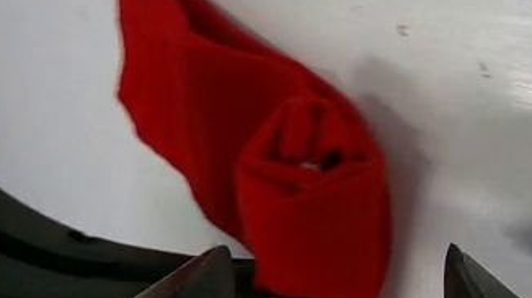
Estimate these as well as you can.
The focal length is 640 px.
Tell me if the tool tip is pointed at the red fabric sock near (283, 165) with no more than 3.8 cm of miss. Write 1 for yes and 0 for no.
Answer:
1
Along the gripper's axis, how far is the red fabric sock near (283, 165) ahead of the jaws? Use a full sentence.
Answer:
The axial distance from the jaws to the red fabric sock near (283, 165) is 0.024 m.
